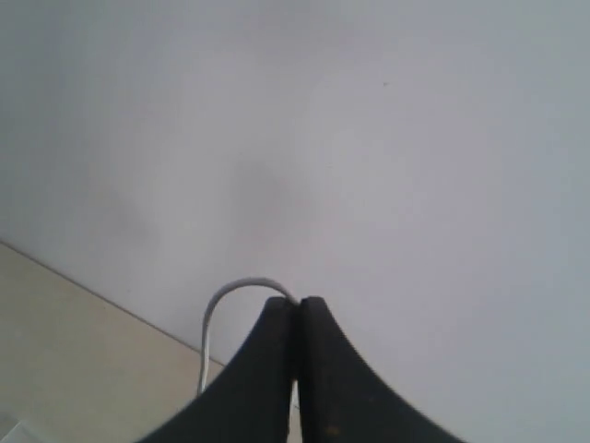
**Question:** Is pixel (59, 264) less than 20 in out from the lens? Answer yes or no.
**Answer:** no

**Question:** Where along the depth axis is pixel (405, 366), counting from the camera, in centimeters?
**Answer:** Close to 64.1 cm.

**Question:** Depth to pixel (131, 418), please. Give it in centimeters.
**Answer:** Approximately 64.9 cm.

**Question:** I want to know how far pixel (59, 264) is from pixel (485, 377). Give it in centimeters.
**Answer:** Around 68.0 cm, point to point.

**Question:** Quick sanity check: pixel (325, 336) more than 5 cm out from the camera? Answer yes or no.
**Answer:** yes

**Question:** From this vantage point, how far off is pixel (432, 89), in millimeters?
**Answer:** I'd say 454 mm.

